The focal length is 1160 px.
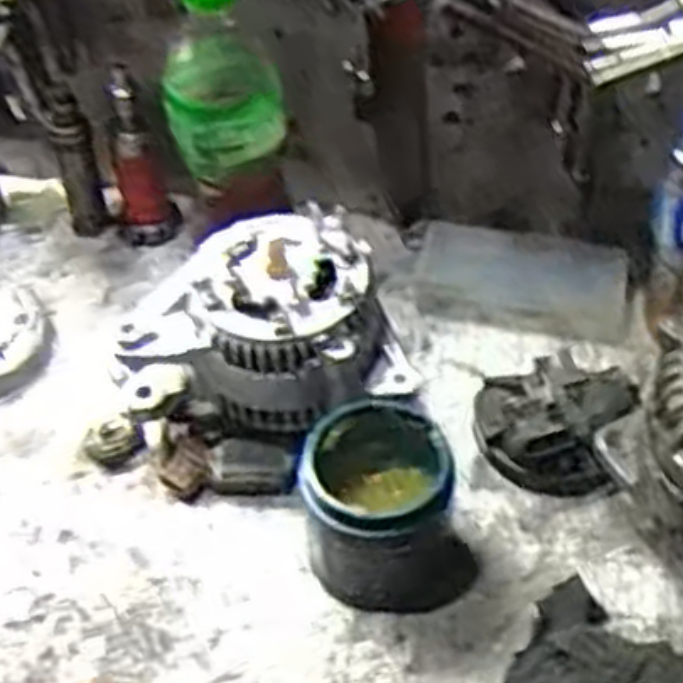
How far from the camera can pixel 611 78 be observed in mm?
753

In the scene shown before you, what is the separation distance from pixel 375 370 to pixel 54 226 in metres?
0.34

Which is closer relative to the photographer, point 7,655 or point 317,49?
point 7,655

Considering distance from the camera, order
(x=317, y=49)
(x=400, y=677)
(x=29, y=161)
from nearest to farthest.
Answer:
(x=400, y=677)
(x=317, y=49)
(x=29, y=161)

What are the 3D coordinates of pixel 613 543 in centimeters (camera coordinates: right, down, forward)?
(18.1, 13.5, 76.3)

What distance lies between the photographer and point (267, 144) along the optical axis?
789mm

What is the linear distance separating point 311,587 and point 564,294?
30.8 cm

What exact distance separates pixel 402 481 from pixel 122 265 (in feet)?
1.05

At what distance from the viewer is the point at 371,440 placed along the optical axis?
77.5 centimetres

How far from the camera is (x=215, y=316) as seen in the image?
2.402ft

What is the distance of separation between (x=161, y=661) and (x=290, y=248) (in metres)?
0.27

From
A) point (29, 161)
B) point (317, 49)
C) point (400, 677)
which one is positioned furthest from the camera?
point (29, 161)

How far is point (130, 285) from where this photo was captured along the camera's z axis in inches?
36.65

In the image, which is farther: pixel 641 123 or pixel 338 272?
pixel 641 123

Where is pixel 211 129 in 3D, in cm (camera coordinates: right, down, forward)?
(-8.4, -13.9, 76.9)

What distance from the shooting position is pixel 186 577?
0.75 m

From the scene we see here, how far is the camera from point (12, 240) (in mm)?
952

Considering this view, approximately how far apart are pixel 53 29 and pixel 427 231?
32.4 centimetres

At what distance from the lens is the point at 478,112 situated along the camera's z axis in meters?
0.88

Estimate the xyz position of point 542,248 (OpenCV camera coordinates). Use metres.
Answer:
(0.160, -0.074, 0.917)

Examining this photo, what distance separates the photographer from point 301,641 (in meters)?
0.72

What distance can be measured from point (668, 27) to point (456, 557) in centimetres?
36.9
